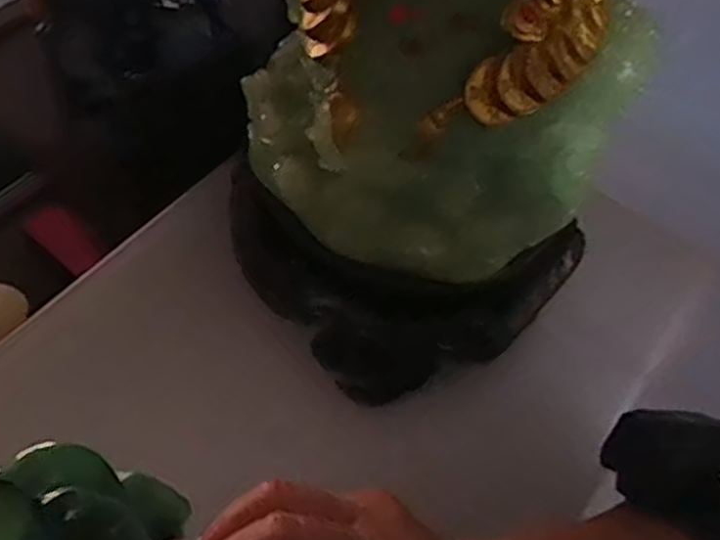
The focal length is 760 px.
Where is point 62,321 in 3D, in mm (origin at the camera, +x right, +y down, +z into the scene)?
(-203, 35, 504)

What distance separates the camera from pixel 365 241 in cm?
41.8

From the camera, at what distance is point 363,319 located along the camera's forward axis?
1.531 ft

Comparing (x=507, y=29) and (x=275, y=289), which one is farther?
(x=275, y=289)

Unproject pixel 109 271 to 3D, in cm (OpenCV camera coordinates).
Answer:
(-17.2, 0.1, 51.1)

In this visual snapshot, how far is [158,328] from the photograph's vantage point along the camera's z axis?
514 millimetres

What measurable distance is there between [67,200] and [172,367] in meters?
0.29

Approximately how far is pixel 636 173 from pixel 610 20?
1.20 meters

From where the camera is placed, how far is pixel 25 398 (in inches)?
19.34

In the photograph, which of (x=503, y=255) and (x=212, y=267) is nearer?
(x=503, y=255)

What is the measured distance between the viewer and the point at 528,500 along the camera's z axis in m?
0.51

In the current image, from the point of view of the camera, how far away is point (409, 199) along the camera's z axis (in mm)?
401

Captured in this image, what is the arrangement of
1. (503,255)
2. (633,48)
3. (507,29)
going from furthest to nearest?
(503,255)
(633,48)
(507,29)

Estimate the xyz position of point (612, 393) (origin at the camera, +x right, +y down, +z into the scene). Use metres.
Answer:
(0.166, 0.081, 0.530)

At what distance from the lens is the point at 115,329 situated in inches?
20.08

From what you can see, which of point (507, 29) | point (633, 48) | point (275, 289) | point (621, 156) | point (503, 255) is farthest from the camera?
point (621, 156)

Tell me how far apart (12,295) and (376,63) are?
15.43 inches

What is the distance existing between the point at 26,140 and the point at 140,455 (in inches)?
13.45

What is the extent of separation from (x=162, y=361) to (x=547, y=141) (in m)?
0.28

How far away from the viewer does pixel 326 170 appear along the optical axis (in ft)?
1.30

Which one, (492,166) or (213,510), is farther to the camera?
(213,510)

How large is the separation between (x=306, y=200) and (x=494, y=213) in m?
0.10

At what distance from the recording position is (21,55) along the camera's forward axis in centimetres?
62.5
